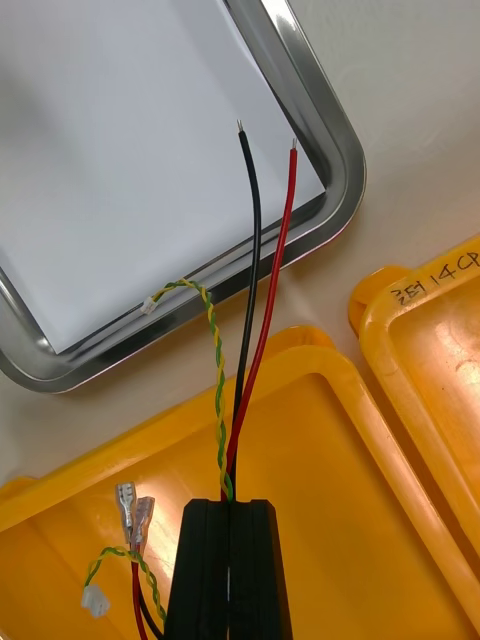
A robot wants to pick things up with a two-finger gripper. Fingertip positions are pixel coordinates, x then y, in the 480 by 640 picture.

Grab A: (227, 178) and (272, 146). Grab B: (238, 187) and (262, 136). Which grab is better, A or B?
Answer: A

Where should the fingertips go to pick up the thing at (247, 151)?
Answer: [[229, 176], [274, 164]]

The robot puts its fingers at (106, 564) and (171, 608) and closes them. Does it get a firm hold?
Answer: No

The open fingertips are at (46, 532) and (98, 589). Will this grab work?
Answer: No

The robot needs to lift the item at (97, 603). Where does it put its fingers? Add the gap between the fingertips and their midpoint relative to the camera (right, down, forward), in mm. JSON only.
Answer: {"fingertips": [[76, 572], [124, 575]], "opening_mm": 42, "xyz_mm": [-108, 209, 321]}

